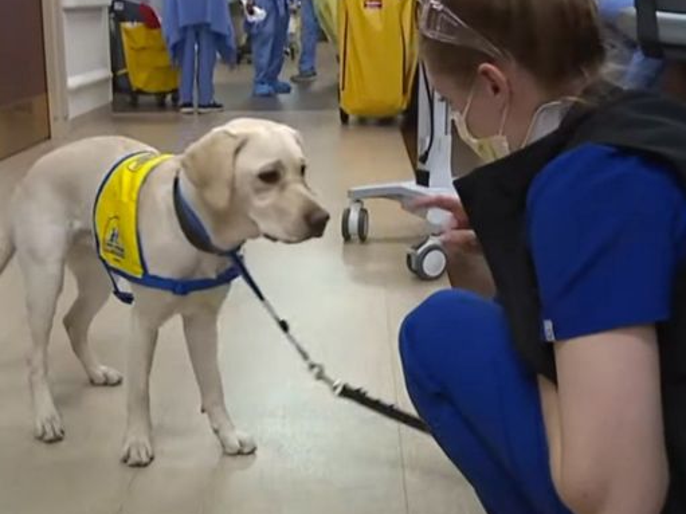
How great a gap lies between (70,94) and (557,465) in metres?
4.92

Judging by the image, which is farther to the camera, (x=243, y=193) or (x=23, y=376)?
(x=23, y=376)

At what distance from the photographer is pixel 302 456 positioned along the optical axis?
1.74 metres

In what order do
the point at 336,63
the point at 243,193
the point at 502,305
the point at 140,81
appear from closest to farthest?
the point at 502,305 → the point at 243,193 → the point at 140,81 → the point at 336,63

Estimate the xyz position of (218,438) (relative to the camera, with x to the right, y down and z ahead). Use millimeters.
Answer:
(-218, 317, 1780)

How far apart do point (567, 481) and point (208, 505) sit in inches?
33.2

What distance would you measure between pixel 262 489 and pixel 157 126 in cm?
425

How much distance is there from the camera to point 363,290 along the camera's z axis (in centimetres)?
264

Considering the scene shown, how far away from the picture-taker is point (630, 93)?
0.91m

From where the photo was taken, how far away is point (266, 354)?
2206 millimetres

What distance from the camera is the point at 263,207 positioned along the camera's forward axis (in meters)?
1.57

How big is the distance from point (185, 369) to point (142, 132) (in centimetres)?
352

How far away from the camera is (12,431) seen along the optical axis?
5.98 feet

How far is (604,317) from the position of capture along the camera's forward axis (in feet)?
2.60

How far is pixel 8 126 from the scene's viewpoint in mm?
4527

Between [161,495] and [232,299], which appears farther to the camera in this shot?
[232,299]

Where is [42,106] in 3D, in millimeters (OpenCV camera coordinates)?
(-1511, -755, 5055)

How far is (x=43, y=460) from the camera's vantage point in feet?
5.62

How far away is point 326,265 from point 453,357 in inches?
71.3

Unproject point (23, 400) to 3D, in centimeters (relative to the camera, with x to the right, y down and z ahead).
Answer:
(-62, 28, 195)

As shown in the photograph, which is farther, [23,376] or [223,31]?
[223,31]

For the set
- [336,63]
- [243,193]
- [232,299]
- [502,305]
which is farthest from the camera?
[336,63]

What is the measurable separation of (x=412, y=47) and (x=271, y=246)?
2.51 m
